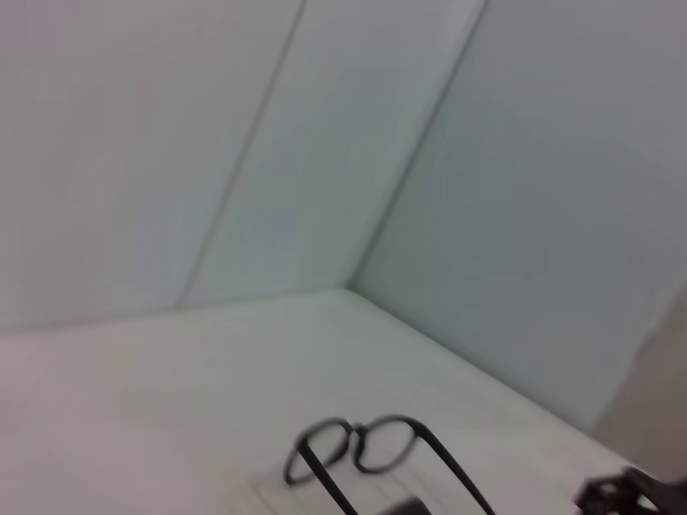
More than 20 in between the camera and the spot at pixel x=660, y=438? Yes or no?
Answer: Yes.
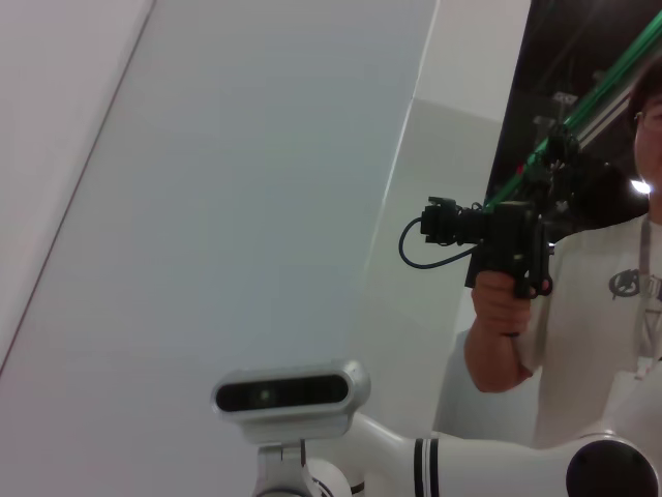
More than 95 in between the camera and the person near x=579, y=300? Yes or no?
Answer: No.
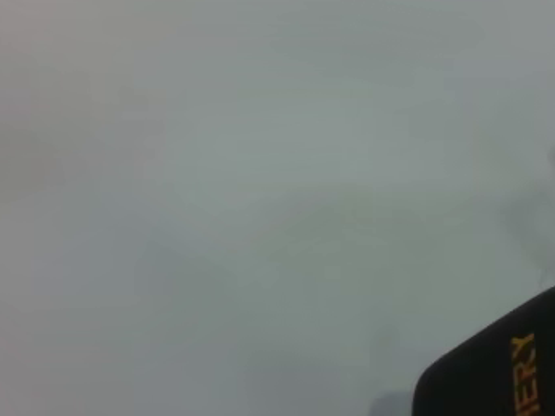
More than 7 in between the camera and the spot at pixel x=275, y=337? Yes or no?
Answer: Yes.
